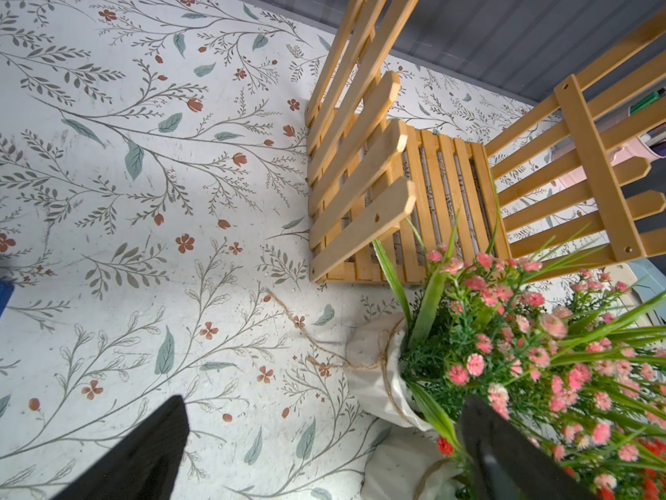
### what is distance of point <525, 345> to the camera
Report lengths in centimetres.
15.6 cm.

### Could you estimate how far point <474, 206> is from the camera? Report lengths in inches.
15.8 in.

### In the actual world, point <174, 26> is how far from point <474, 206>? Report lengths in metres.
0.435 m.

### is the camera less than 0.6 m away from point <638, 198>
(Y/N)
Y.

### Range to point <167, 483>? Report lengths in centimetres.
8.2 cm.

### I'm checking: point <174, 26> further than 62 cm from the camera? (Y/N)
N.

